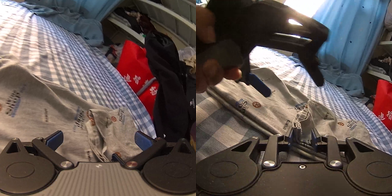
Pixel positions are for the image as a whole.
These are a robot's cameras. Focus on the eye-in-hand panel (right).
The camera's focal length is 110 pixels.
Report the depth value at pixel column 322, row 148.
8.8cm
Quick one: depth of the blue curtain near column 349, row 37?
123.9cm
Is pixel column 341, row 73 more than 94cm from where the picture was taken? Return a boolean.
true
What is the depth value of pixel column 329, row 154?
6.3cm
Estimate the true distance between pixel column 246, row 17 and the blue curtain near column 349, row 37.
158.9cm
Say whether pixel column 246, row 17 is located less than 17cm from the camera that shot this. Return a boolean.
true
